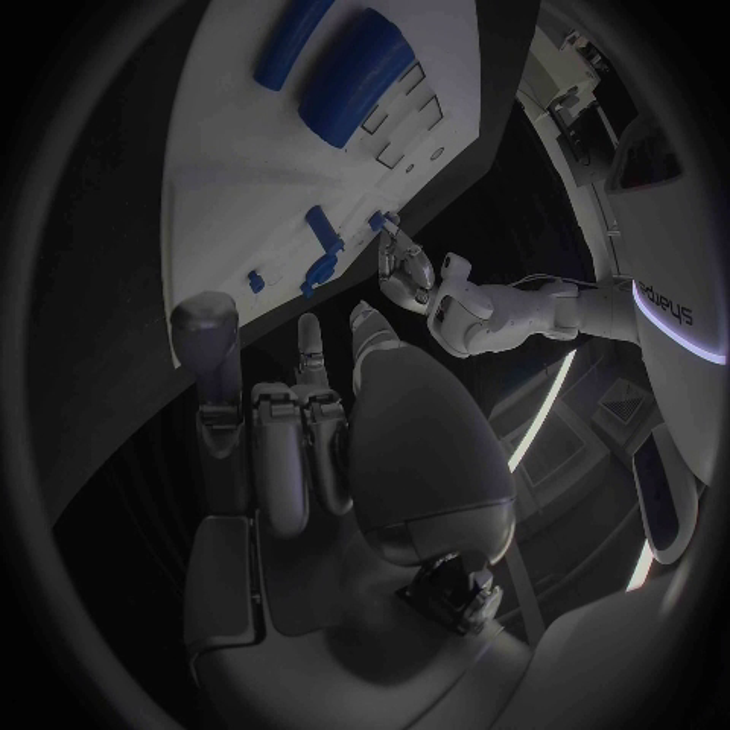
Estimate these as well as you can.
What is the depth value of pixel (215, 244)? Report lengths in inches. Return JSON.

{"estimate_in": 4.2}

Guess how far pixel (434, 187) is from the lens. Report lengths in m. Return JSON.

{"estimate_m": 0.365}

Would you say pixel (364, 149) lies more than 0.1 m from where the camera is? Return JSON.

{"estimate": true}

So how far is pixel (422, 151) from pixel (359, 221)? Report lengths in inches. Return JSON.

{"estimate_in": 4.8}

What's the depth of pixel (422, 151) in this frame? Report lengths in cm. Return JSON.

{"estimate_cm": 18.7}

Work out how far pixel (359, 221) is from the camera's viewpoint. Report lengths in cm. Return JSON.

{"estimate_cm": 27.9}

